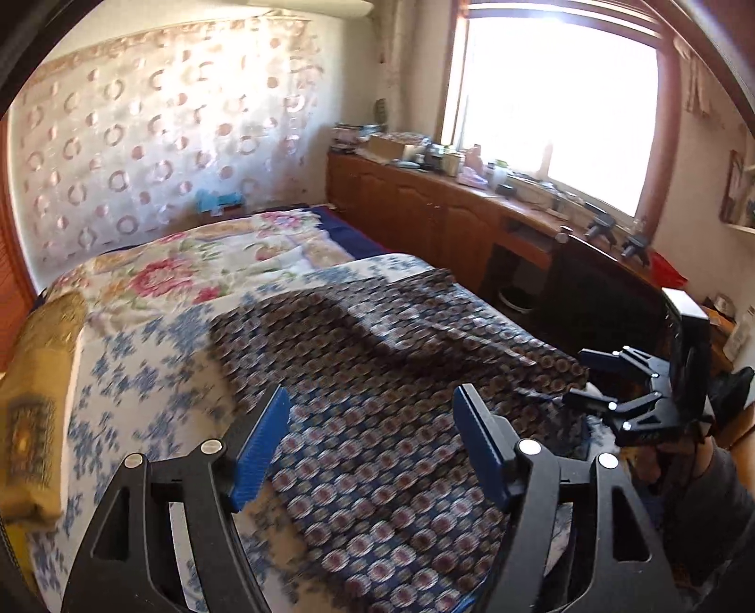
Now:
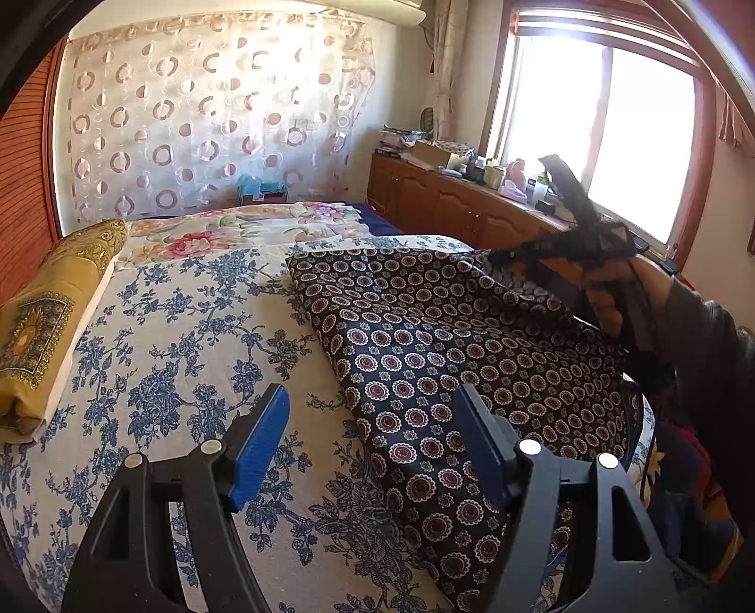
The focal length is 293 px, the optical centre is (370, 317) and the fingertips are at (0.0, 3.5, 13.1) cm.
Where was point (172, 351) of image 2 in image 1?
[151, 432]
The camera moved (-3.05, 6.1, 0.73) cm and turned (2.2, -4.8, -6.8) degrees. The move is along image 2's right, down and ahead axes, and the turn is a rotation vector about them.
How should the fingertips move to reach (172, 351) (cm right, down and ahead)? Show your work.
Match in image 1: (151, 432)
Lens distortion: too large to triangulate
Estimated depth: about 19.8 cm
Right of the camera: about -16.2 cm
Down from the camera: about 2.8 cm
From the fingertips = (right, down, depth) - fingertips = (-16.2, 2.8, 19.8) - (0.0, 3.5, 13.1) = (-16.2, -0.7, 6.7) cm
Between the fingers? no
